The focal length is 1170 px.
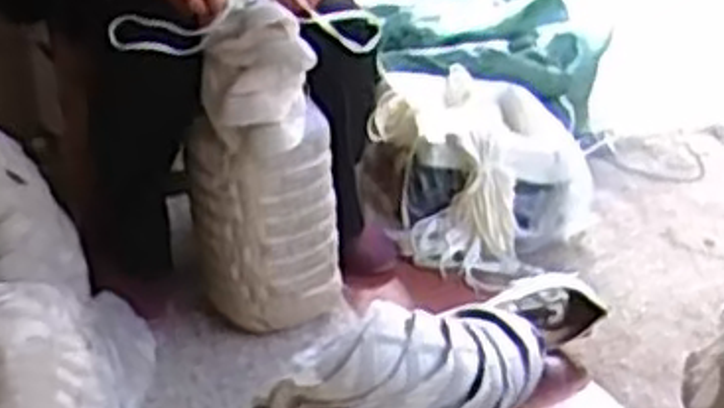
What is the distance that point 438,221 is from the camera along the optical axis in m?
1.831

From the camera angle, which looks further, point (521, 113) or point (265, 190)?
point (521, 113)

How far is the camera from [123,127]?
1643 mm

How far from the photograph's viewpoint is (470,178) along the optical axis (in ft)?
6.012

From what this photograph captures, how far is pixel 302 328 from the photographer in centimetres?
166.5

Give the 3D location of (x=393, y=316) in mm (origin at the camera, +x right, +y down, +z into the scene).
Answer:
(37, 132, 1370)

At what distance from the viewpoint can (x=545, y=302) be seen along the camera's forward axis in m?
1.701

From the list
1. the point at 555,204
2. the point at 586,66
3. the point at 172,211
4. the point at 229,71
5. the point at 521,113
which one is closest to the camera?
the point at 229,71

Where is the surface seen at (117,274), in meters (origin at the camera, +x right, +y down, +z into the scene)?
(-0.359, 0.104, 1.717)

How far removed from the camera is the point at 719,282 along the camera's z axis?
6.104 ft

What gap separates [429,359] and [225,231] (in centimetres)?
35.5

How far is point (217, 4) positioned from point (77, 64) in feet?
1.340

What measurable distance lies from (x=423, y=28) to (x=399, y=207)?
0.480 m

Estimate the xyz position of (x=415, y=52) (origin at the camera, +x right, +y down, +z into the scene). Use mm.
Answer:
(100, -284, 2206)

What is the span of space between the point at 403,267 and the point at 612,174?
722 millimetres

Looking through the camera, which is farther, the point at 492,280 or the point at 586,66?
the point at 586,66

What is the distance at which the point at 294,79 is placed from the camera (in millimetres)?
1486

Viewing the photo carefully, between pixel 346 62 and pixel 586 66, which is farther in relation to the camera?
pixel 586 66

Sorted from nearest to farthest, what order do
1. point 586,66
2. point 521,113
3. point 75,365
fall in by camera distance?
point 75,365, point 521,113, point 586,66

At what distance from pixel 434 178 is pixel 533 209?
0.547 ft

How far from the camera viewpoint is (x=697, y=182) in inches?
90.18

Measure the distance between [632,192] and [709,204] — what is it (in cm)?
14.4

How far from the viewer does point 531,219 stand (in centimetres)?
185.5
